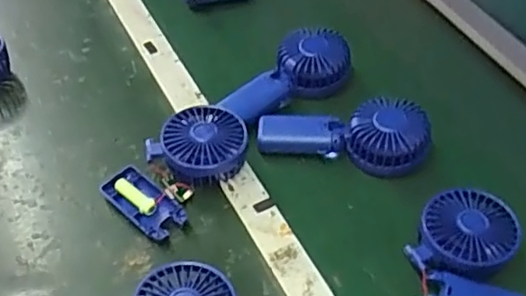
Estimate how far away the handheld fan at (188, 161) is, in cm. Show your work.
Endpoints: (128, 220), (235, 114)
True span ≈ 15.5 cm
Apparent span = √((235 - 128)² + (220 - 114)²) = 151 px
Focal length ≈ 610 px
Depth = focal length × true span / apparent span = 610 × 15.5 / 151 = 62.6 cm
